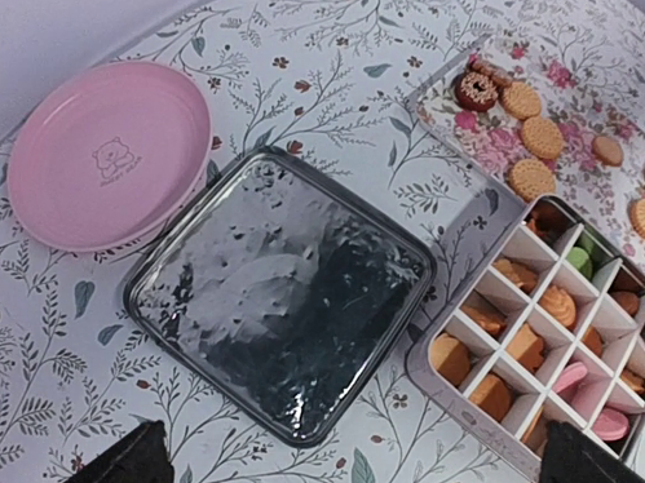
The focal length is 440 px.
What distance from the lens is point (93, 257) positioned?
13.07 inches

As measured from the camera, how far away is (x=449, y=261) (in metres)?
0.35

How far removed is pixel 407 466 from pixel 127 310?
0.772 ft

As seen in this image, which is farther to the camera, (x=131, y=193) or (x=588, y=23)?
(x=588, y=23)

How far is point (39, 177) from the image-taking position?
346 mm

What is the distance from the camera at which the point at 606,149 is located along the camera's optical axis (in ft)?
1.32

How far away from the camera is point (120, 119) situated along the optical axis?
37.8cm

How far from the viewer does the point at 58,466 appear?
0.27 meters

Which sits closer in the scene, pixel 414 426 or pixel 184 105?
pixel 414 426

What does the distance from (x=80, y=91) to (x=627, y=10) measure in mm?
808

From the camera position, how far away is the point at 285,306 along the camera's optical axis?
32.5cm

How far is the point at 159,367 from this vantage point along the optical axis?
0.30 meters

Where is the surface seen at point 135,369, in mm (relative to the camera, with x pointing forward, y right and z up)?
(301, -141, -96)

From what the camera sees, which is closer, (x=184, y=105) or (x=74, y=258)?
(x=74, y=258)

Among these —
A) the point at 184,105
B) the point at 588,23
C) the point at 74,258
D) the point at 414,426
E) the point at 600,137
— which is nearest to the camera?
the point at 414,426

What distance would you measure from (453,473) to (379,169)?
10.11 inches

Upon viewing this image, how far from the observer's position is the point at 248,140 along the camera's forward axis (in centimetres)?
38.3

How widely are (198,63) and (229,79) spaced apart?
0.139 ft

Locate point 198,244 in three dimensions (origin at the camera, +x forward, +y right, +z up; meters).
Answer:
(0.340, -0.098, -0.003)

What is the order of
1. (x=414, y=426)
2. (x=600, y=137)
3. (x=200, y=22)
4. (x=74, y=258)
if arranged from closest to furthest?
(x=414, y=426) < (x=74, y=258) < (x=600, y=137) < (x=200, y=22)

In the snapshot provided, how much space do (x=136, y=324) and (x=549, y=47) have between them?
0.56 metres

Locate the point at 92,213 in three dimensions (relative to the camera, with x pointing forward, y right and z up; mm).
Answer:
(341, -196, 22)

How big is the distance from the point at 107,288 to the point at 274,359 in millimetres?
145
